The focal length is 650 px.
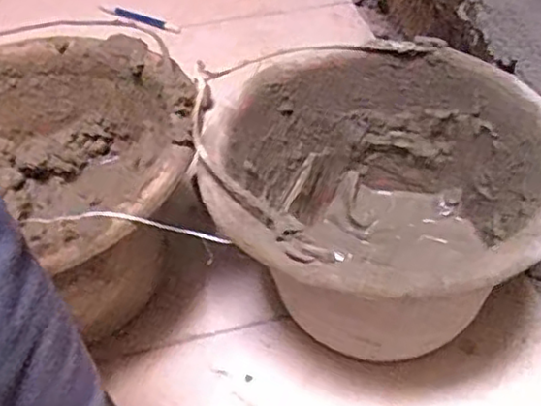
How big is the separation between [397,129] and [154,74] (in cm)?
20.7

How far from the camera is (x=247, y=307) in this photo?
0.542 meters

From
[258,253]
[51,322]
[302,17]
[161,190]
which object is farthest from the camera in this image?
[302,17]

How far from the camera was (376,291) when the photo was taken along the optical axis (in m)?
0.355

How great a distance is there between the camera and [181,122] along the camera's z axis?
0.449 meters

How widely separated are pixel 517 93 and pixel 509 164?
0.181 feet

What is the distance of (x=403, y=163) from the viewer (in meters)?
0.569

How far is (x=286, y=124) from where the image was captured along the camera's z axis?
534 mm

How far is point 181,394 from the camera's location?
0.500 metres

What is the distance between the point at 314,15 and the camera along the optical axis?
2.974 feet

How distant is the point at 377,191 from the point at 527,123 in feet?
0.548

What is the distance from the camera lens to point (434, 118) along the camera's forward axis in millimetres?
537

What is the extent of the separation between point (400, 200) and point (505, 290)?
0.387 feet

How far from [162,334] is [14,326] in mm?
270

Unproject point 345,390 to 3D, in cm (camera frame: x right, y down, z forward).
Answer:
(5.5, 13.5, 48.7)

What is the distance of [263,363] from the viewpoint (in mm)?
510

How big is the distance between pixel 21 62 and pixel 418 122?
33.8 cm

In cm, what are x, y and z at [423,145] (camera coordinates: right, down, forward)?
(13.2, -4.9, 55.5)

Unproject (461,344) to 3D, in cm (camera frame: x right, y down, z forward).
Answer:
(15.0, 11.0, 51.2)

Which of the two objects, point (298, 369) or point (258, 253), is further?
point (298, 369)

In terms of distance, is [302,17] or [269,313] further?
[302,17]

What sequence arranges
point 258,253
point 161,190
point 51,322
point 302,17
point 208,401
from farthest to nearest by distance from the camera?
point 302,17, point 208,401, point 161,190, point 258,253, point 51,322

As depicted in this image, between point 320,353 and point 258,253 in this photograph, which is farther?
point 320,353
